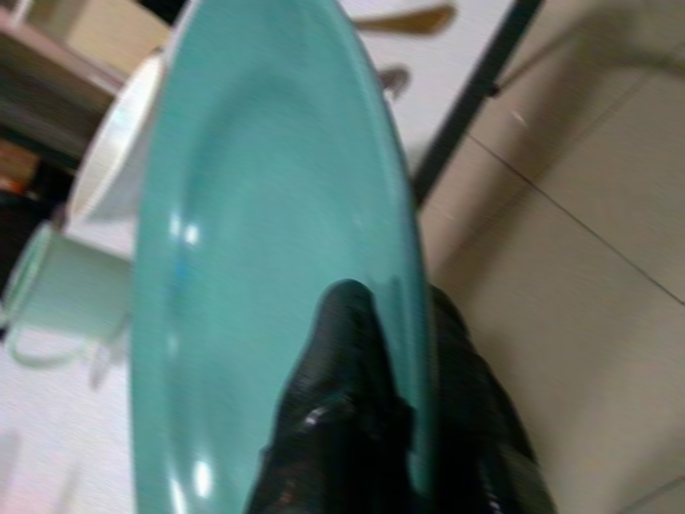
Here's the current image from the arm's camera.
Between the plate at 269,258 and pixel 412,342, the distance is 4 inches.
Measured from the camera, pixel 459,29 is 8 inches away.
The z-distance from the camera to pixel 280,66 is 5 inches.
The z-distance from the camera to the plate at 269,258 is 6 inches.
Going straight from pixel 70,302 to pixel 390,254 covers 14 inches.
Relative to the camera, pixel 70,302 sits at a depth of 14 inches.
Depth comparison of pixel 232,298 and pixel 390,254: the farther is pixel 232,298.
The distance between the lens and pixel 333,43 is 3 inches.
